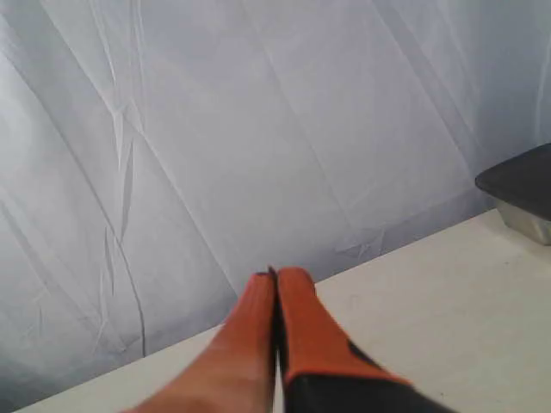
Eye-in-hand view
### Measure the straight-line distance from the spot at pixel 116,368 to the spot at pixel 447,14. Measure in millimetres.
About 849 millimetres.

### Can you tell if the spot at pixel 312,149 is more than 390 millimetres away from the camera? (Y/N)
Y.

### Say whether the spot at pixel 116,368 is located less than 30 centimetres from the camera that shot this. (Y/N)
N.

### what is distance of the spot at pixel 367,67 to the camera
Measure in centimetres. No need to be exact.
About 66 centimetres.

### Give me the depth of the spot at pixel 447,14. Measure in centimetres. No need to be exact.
About 63 centimetres.

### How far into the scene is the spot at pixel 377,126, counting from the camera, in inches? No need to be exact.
About 27 inches.

